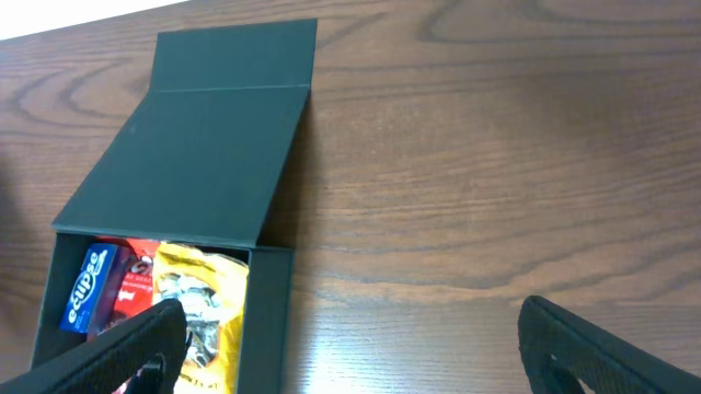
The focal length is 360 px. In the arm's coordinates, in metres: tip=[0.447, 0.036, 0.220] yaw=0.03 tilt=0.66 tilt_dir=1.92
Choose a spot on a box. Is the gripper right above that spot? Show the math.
Box: pixel (179, 185)
Going straight down, the gripper lands at: (408, 283)
Error right in the picture ≈ -0.194 m
Error up in the picture ≈ 0.084 m
Picture right, in the arm's axes = (cos(yaw), sin(yaw)) = (cos(0.03), sin(0.03)) = (1.000, 0.030)
Picture up, in the arm's axes = (-sin(yaw), cos(yaw)) = (-0.030, 1.000)
Move = error right · picture right + error up · picture up = -0.194 · (1.000, 0.030) + 0.084 · (-0.030, 1.000) = (-0.197, 0.078) m
Target = tip + move = (0.447, 0.036) + (-0.197, 0.078) = (0.250, 0.114) m
Distance to move = √((-0.197)² + 0.078²) = 0.212 m
Lined up (within 0.02 m)? 0.212 ≥ 0.02, so no
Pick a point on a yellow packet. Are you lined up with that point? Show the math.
Yellow packet: pixel (200, 278)
Going straight down, the gripper lands at: (408, 283)
Error right in the picture ≈ -0.161 m
Error up in the picture ≈ 0.005 m
Picture right, in the arm's axes = (cos(yaw), sin(yaw)) = (cos(0.03), sin(0.03)) = (1.000, 0.030)
Picture up, in the arm's axes = (-sin(yaw), cos(yaw)) = (-0.030, 1.000)
Move = error right · picture right + error up · picture up = -0.161 · (1.000, 0.030) + 0.005 · (-0.030, 1.000) = (-0.161, 0.000) m
Target = tip + move = (0.447, 0.036) + (-0.161, 0.000) = (0.286, 0.036) m
Distance to move = √((-0.161)² + 0.000²) = 0.161 m
Lined up (within 0.02 m)? 0.161 ≥ 0.02, so no
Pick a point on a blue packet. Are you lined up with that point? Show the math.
Blue packet: pixel (103, 269)
Going straight down, the gripper lands at: (408, 283)
Error right in the picture ≈ -0.267 m
Error up in the picture ≈ 0.010 m
Picture right, in the arm's axes = (cos(yaw), sin(yaw)) = (cos(0.03), sin(0.03)) = (1.000, 0.030)
Picture up, in the arm's axes = (-sin(yaw), cos(yaw)) = (-0.030, 1.000)
Move = error right · picture right + error up · picture up = -0.267 · (1.000, 0.030) + 0.010 · (-0.030, 1.000) = (-0.267, 0.002) m
Target = tip + move = (0.447, 0.036) + (-0.267, 0.002) = (0.180, 0.038) m
Distance to move = √((-0.267)² + 0.002²) = 0.267 m
Lined up (within 0.02 m)? 0.267 ≥ 0.02, so no
